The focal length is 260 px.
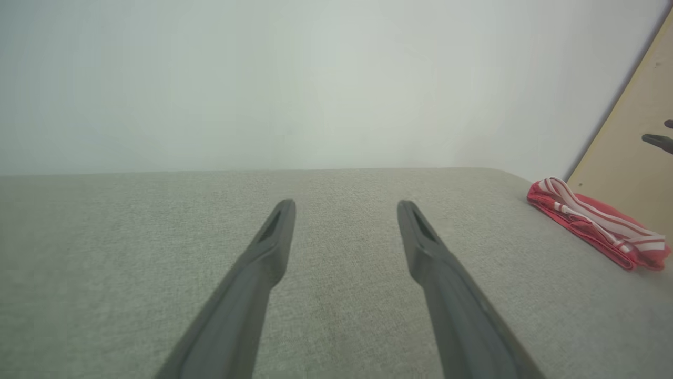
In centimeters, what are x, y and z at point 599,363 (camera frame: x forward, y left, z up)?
(16.2, -18.2, -11.4)

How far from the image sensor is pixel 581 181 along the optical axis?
1023mm

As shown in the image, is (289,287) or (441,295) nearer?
(441,295)

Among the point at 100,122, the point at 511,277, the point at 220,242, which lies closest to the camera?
the point at 220,242

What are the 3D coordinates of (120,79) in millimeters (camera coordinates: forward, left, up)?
(352, 316, 176)

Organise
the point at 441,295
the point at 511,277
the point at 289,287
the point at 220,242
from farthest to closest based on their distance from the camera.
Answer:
the point at 511,277
the point at 220,242
the point at 289,287
the point at 441,295

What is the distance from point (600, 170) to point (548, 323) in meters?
1.21

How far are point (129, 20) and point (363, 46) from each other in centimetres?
37.0

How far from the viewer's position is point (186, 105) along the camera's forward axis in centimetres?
40.5

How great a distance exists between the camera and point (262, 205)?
248mm

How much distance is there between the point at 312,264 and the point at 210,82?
1.221 feet

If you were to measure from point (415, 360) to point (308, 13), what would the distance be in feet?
1.63

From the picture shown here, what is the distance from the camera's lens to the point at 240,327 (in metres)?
0.06

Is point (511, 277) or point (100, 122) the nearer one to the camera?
point (511, 277)

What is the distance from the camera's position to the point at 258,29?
1.302ft

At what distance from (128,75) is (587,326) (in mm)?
601

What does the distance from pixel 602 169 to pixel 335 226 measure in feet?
4.25

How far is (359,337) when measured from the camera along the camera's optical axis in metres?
0.15

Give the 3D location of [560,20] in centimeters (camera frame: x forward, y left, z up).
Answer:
(64.6, -60.5, 48.7)

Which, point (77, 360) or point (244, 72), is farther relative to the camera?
point (244, 72)

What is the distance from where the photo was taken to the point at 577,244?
303mm

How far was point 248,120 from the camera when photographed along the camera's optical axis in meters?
0.46

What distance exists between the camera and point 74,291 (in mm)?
135
